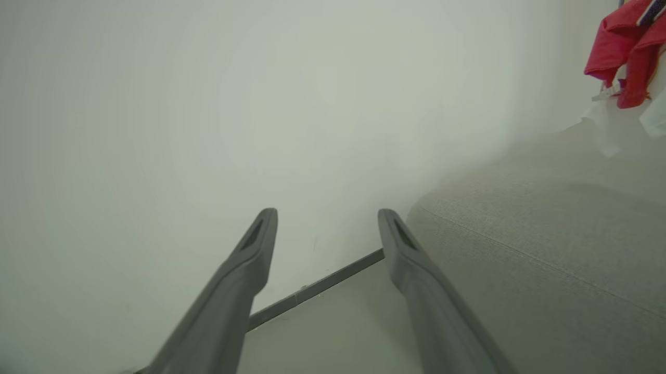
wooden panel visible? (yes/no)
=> No.
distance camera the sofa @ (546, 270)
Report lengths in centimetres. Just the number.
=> 35.8
